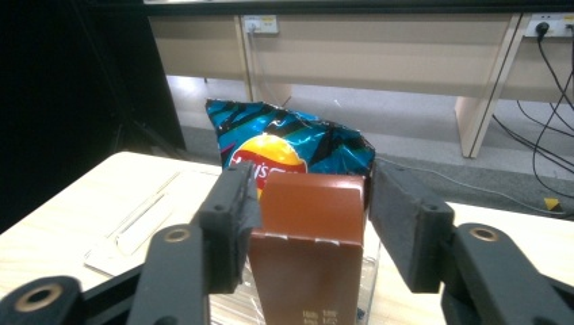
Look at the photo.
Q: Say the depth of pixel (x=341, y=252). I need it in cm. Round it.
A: Approx. 13 cm.
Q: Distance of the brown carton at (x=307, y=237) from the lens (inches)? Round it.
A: Approx. 5 in.
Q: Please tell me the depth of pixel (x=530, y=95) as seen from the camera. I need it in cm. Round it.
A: Approx. 122 cm.
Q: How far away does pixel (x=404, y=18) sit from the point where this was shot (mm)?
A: Approx. 1221 mm.
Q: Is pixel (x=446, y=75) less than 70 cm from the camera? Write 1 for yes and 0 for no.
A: 0
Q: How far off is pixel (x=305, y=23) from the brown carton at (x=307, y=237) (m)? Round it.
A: Approx. 1.40 m.
